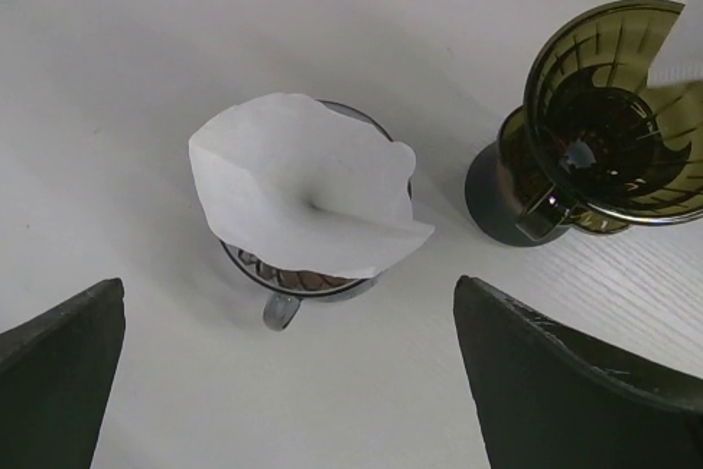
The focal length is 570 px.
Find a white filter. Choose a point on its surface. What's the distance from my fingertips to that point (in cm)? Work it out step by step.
Where the fingertips would meet: pixel (288, 289), depth ≈ 14.9 cm
White filter: pixel (300, 182), depth ≈ 35.4 cm
Ahead = object depth - fingertip depth = 35.4 - 14.9 = 20.5 cm
Right of the fingertips ≈ 0.6 cm
Down from the fingertips ≈ -4.3 cm
Straight-line distance = sqrt(ahead^2 + right^2 + down^2) = sqrt(20.5^2 + 0.6^2 + (-4.3)^2) = 21.0 cm
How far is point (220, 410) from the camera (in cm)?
45.8
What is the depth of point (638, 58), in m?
0.286
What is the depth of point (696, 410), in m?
0.063
